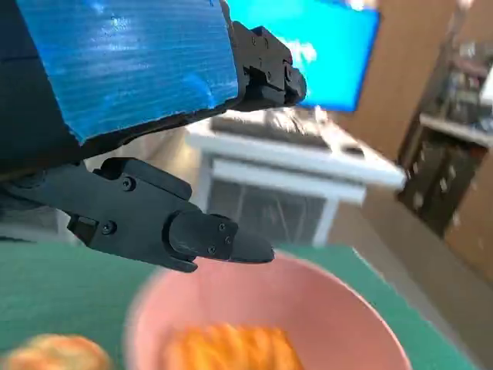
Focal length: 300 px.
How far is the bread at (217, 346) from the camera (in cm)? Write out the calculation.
Actual size ~ 10.2 cm
Endpoints: (165, 346), (293, 346)
Apparent size = 293 - 165 = 128 px
Distance from the camera = focal length * actual size / apparent size = 300 * 10.2 / 128 = 23.9 cm
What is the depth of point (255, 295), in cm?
30.2
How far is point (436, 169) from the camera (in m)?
2.58
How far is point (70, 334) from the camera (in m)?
0.28
